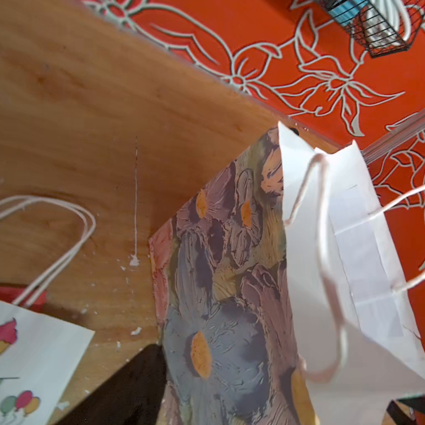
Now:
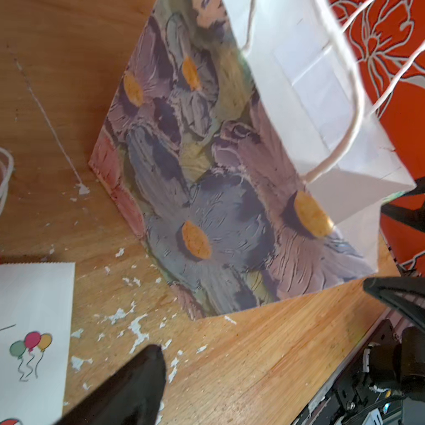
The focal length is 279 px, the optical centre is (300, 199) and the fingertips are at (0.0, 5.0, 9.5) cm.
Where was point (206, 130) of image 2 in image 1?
[243, 262]
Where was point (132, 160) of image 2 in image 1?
[179, 255]
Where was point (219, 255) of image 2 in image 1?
[215, 381]
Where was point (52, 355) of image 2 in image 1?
[30, 424]
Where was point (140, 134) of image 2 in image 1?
[193, 239]
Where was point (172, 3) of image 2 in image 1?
[249, 161]
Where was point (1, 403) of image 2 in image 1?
out of view
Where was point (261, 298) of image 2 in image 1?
out of view
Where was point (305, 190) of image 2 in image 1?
[302, 374]
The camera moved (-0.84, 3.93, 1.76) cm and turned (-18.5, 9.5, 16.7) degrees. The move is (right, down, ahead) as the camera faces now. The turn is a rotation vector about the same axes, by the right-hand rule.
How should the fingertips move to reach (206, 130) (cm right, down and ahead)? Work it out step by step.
Same point in image 1: (243, 262)
Lens distortion: small, but non-square pixels can throw off triangulation
Depth by eye ≈ 18.1 cm
Right of the camera ≈ -6.1 cm
Down from the camera ≈ -4.2 cm
Offset = (right, down, depth) - fingertips = (-6.1, -4.2, 18.1) - (0.0, 5.0, 9.5) = (-6.1, -9.2, 8.6) cm
Would closing now pinch that exact spot? no
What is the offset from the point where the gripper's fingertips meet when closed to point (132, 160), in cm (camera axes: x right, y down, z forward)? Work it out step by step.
Same point in image 1: (179, 255)
Lens distortion: small, but non-square pixels can throw off triangulation
Depth by eye ≈ 26.1 cm
Right of the camera ≈ -15.8 cm
Down from the camera ≈ -3.4 cm
Offset = (right, down, depth) - fingertips = (-15.8, -3.4, 26.1) - (0.0, 5.0, 9.5) = (-15.8, -8.4, 16.6) cm
Would closing now pinch that exact spot? no
